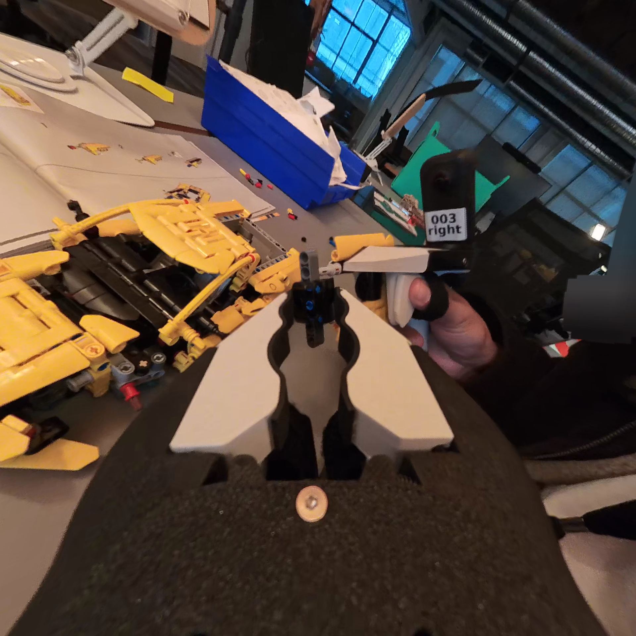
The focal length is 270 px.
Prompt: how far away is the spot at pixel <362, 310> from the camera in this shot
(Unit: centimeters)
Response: approx. 11.3 centimeters

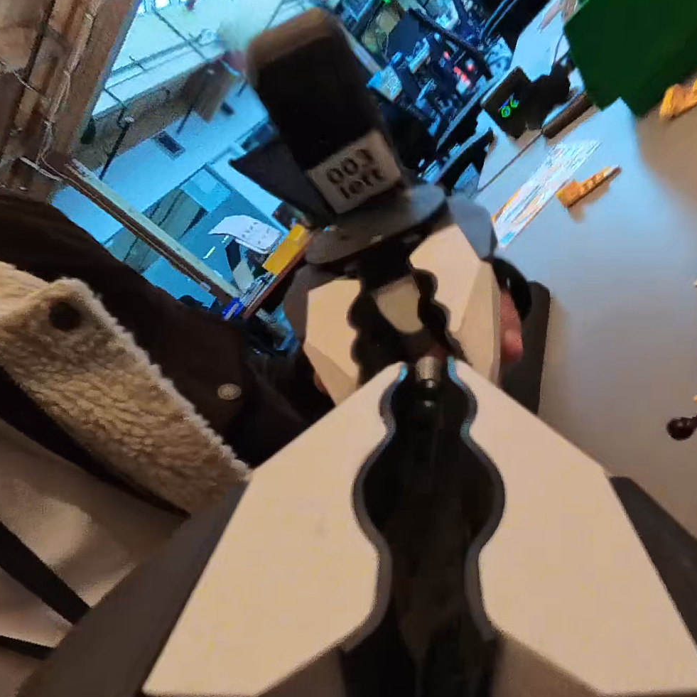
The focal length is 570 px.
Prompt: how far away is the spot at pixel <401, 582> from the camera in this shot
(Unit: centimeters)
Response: approx. 26.6 centimeters

